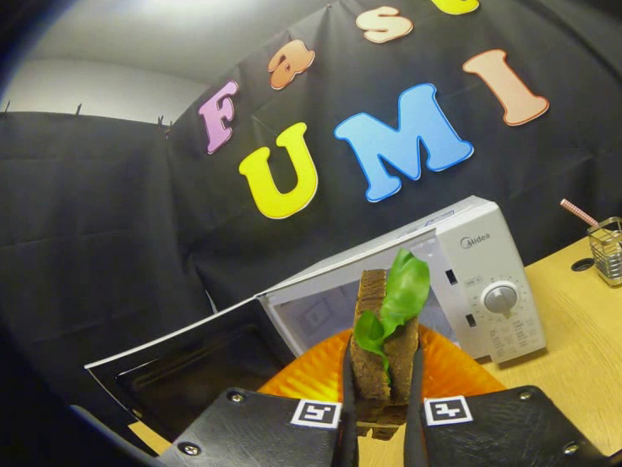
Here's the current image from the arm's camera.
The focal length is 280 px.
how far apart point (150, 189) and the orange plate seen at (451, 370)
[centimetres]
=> Approx. 142.2 centimeters.
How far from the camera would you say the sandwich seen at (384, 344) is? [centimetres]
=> Approx. 10.9 centimeters.
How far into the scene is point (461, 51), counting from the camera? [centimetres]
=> Approx. 55.9 centimeters.
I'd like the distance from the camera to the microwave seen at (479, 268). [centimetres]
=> Approx. 24.6 centimeters.
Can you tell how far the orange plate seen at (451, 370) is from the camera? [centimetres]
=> Approx. 8.6 centimeters.
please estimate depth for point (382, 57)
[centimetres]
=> Approx. 70.1 centimeters.
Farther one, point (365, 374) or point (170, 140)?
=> Point (170, 140).
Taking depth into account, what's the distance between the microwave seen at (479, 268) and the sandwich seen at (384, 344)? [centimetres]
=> Approx. 19.9 centimeters.
